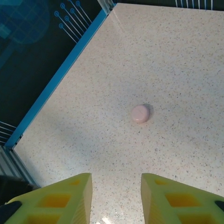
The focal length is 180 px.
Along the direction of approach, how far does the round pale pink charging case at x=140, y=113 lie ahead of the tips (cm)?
The round pale pink charging case at x=140, y=113: 35 cm.
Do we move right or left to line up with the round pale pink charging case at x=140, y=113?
It's right for the round pale pink charging case at x=140, y=113.
